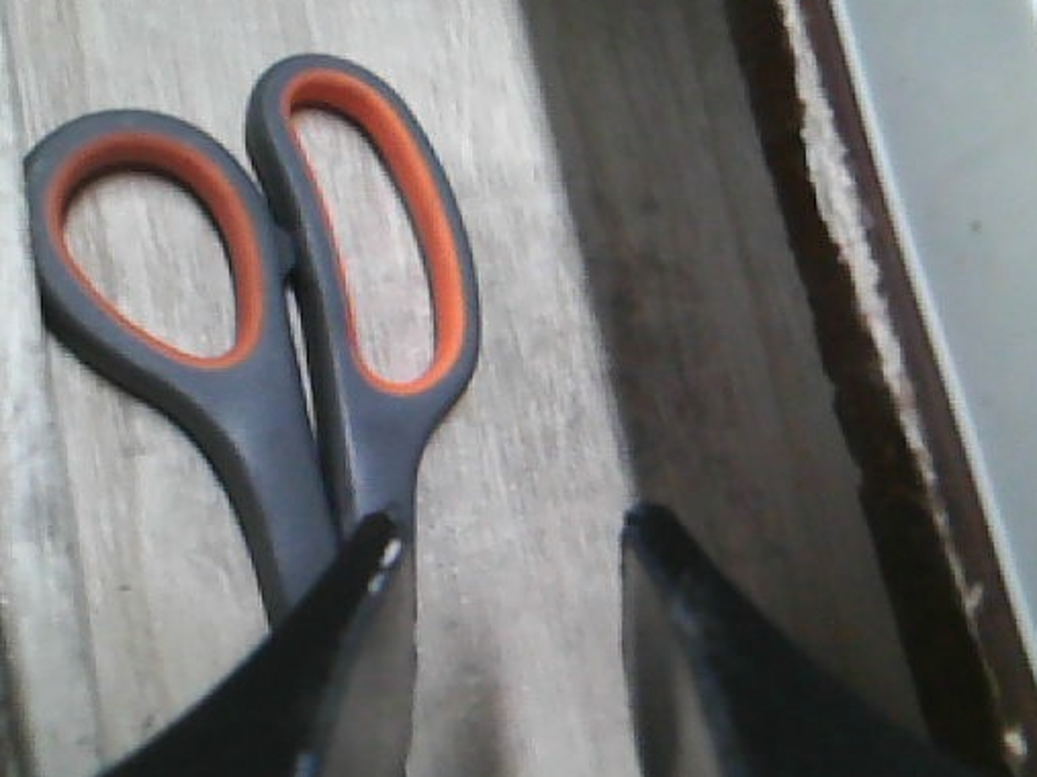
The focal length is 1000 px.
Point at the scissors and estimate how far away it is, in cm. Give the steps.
Pixel: (299, 481)
Opposite edges: (156, 113), (415, 481)
Apparent span = √((415 − 156)² + (481 − 113)²) = 450 px
Actual span ≈ 7.9 cm
Depth = focal length × actual span / apparent span = 1000 × 7.9 / 450 = 17.6 cm
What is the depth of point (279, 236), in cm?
18.0
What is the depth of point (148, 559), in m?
0.164
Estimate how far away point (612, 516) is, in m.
0.207
